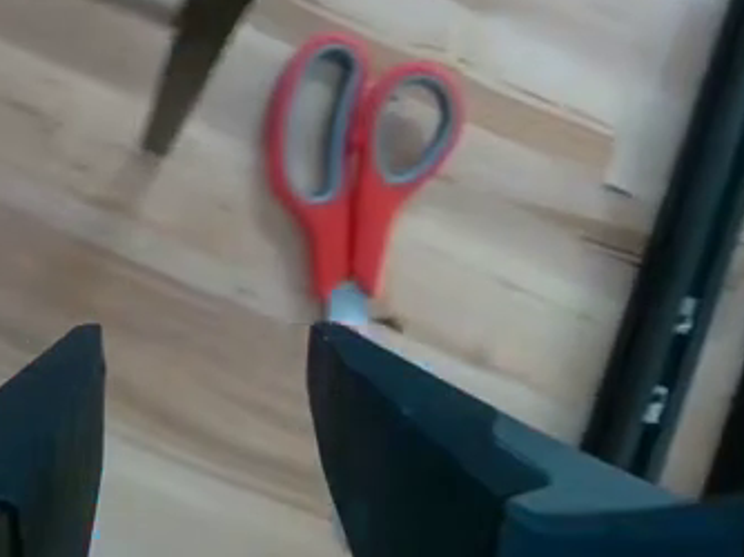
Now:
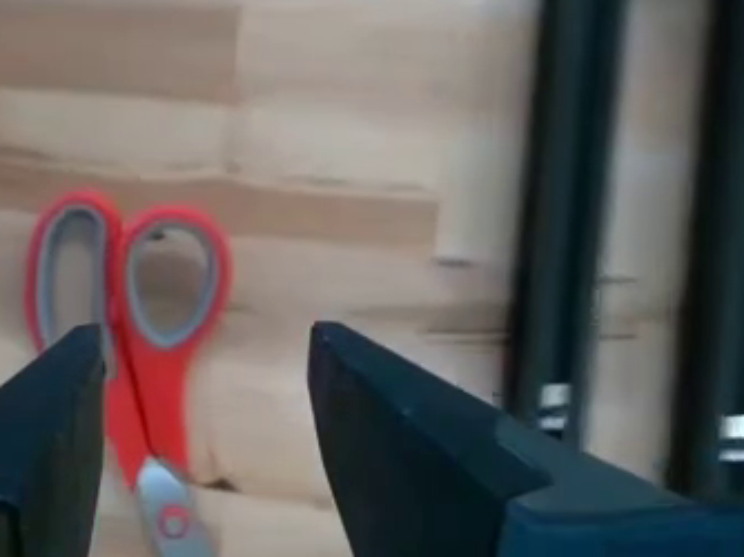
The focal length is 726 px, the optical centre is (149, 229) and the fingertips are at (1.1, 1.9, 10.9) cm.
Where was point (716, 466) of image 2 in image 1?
out of view
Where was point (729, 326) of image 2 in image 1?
out of view
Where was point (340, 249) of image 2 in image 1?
[533, 153]
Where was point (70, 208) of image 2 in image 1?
[332, 46]
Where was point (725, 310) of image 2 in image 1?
out of view
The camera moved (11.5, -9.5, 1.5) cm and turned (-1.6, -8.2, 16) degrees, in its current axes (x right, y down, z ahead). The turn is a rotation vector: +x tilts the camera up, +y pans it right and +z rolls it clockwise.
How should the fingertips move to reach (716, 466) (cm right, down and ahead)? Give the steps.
Match in image 1: out of view, so can't triangulate
Depth by eye ~ 23.4 cm
Right of the camera ~ 18.5 cm
Down from the camera ~ 7.8 cm
Offset = (right, down, depth) - fingertips = (18.5, 7.8, 23.4) - (1.1, 1.9, 10.9) = (17.4, 5.9, 12.5) cm
Between the fingers? no
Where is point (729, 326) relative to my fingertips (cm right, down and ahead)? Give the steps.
Match in image 1: out of view, so can't triangulate
Depth by eye ~ 23.5 cm
Right of the camera ~ 19.1 cm
Down from the camera ~ 3.2 cm
Offset = (right, down, depth) - fingertips = (19.1, 3.2, 23.5) - (1.1, 1.9, 10.9) = (18.0, 1.3, 12.6) cm
Between the fingers? no
